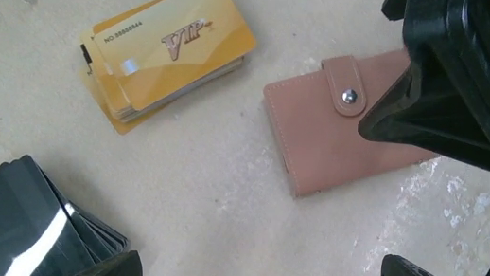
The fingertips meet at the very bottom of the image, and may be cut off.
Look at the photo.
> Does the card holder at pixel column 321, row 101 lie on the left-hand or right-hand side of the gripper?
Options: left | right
right
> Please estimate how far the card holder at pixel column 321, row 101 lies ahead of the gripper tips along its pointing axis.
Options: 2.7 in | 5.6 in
5.6 in
